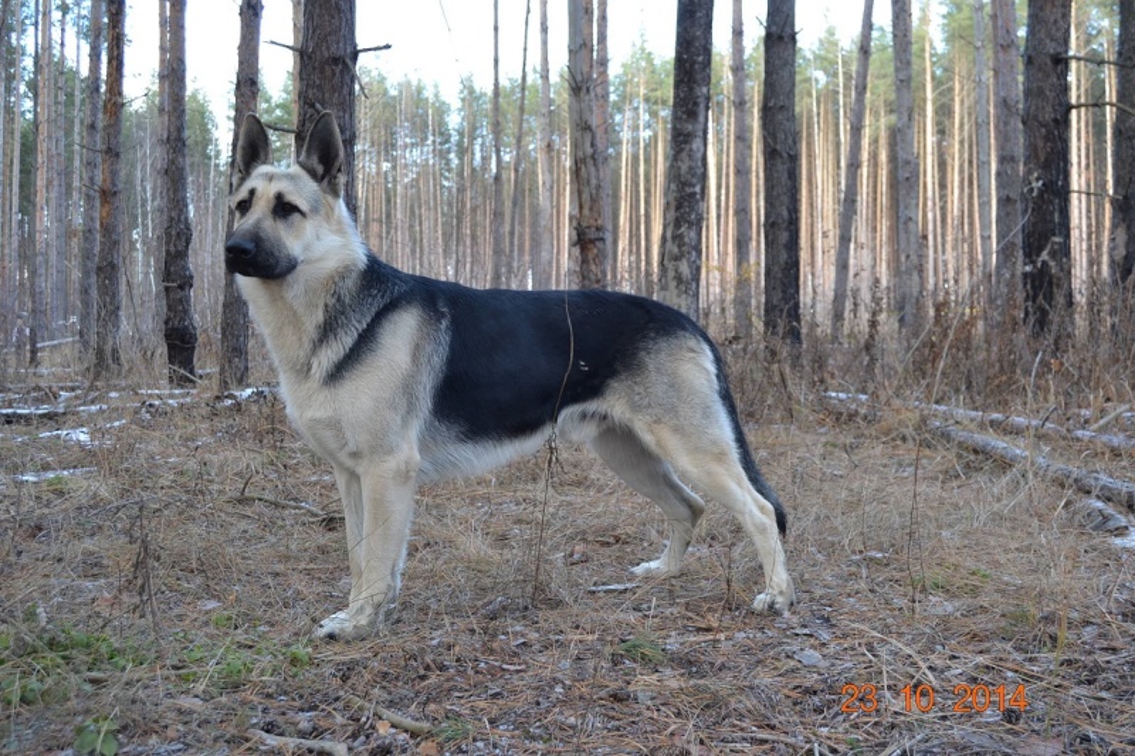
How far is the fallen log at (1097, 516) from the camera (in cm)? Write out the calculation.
Opposite edges: (1075, 504), (1127, 532)
True size ≈ 34.0 cm
Size in pixels = √((1127 - 1075)² + (532 - 504)²) = 59 px
Focal length ≈ 860 px
Distance from the camera = focal length × true size / size in pixels = 860 × 34.0 / 59 = 495.6 cm
